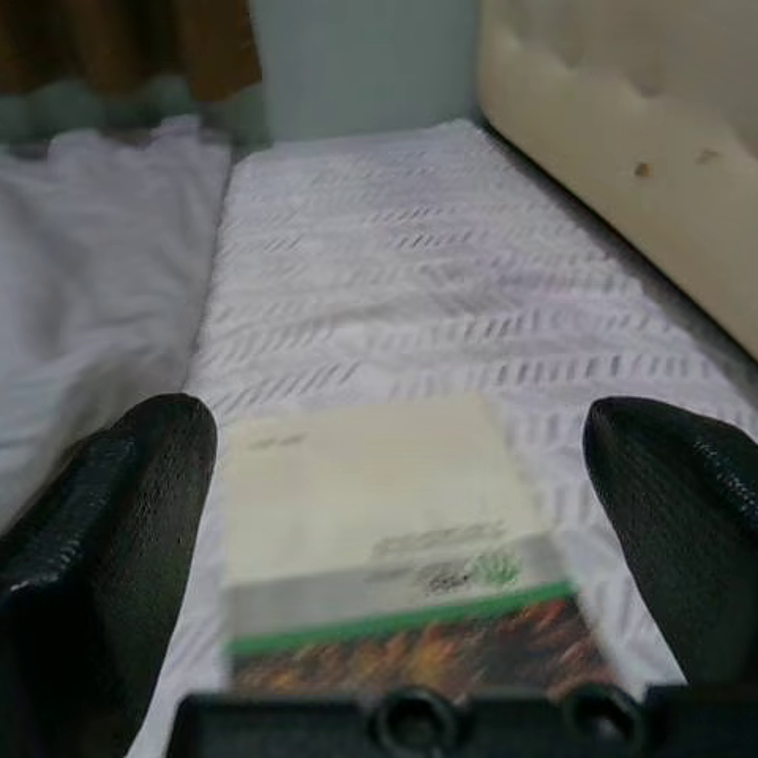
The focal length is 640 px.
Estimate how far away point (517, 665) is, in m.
0.333
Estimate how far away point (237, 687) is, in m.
0.333
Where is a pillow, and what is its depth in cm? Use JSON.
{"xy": [35, 280], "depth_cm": 64.5}
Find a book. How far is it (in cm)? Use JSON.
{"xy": [392, 559], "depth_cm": 38.6}
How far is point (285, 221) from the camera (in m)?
0.776
